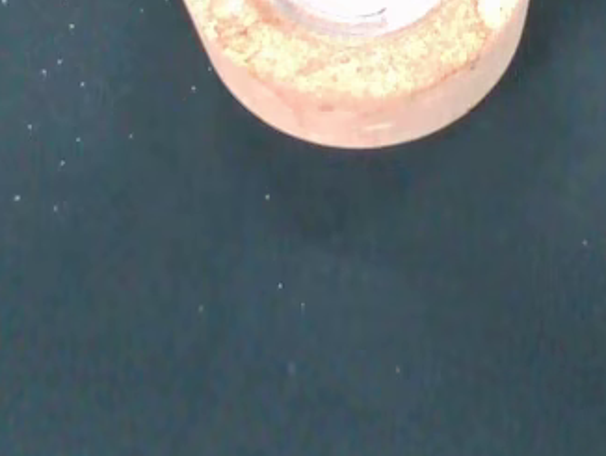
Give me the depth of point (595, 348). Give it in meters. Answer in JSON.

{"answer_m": 0.244}

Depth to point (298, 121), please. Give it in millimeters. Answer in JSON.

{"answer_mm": 254}

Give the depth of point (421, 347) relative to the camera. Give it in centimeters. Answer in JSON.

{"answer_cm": 24.7}

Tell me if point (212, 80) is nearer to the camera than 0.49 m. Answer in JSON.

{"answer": true}

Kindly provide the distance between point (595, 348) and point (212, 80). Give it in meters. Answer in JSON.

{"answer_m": 0.108}

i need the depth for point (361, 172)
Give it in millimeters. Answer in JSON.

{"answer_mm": 260}

